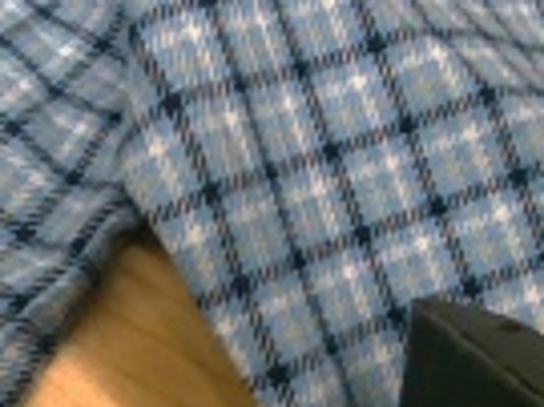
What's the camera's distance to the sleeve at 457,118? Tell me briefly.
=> The camera sees the sleeve at 457,118 at a depth of 12.1 cm.
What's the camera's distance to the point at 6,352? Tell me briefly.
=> The camera sees the point at 6,352 at a depth of 10.6 cm.
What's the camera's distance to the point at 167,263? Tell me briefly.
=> The camera sees the point at 167,263 at a depth of 12.2 cm.
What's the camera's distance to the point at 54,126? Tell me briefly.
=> The camera sees the point at 54,126 at a depth of 12.5 cm.
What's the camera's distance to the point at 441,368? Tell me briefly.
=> The camera sees the point at 441,368 at a depth of 8.8 cm.
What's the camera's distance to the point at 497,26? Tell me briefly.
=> The camera sees the point at 497,26 at a depth of 14.4 cm.
